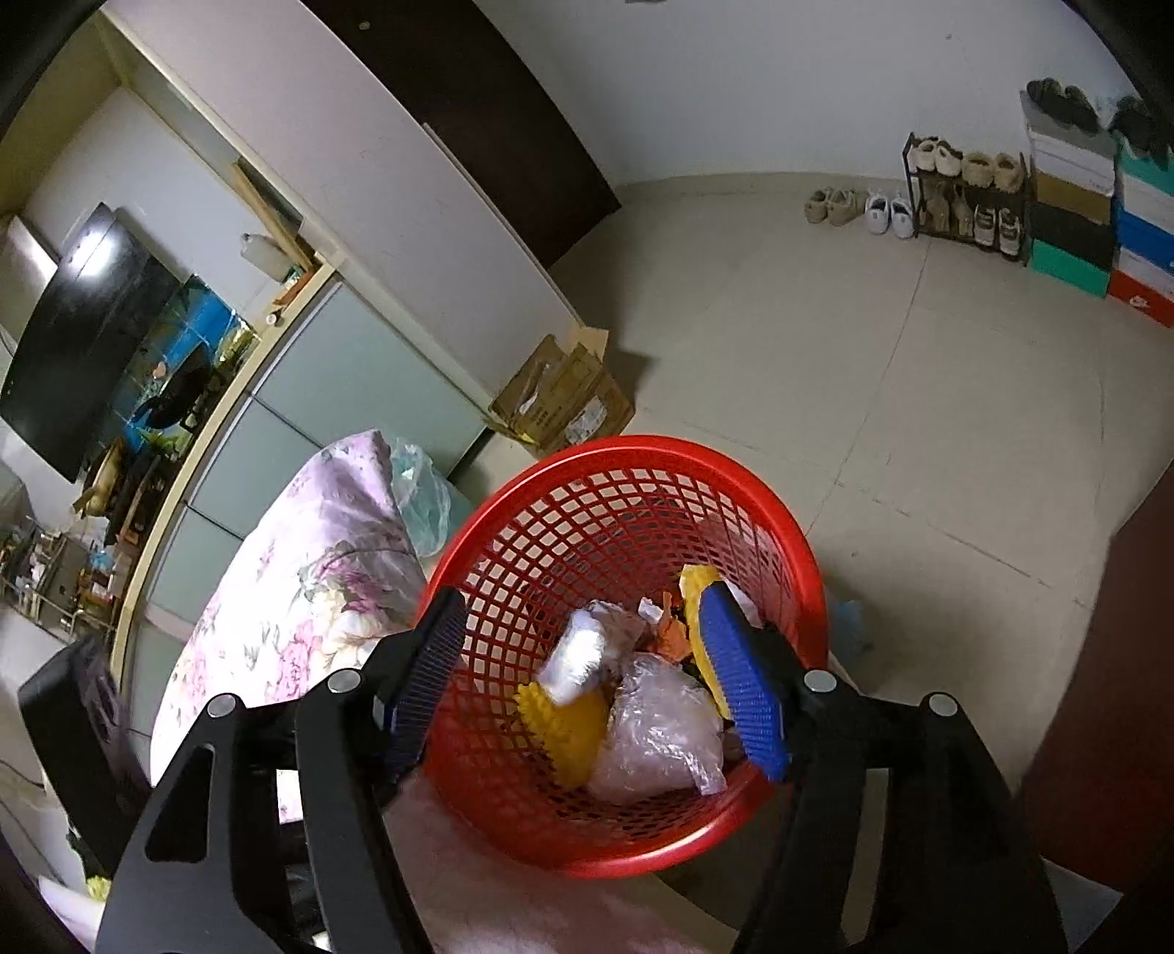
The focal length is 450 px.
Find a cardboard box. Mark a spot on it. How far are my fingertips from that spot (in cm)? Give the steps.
Where the fingertips would meet: at (586, 606), depth ≈ 12.9 cm
Cardboard box: at (560, 402), depth ≈ 104.1 cm
Ahead = object depth - fingertip depth = 104.1 - 12.9 = 91.2 cm
Right of the fingertips ≈ -5.3 cm
Down from the fingertips ≈ -22.0 cm
Straight-line distance = sqrt(ahead^2 + right^2 + down^2) = sqrt(91.2^2 + (-5.3)^2 + (-22.0)^2) = 94.0 cm
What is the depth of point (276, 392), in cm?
96.6
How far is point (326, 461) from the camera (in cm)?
42.5
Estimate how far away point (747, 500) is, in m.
0.178
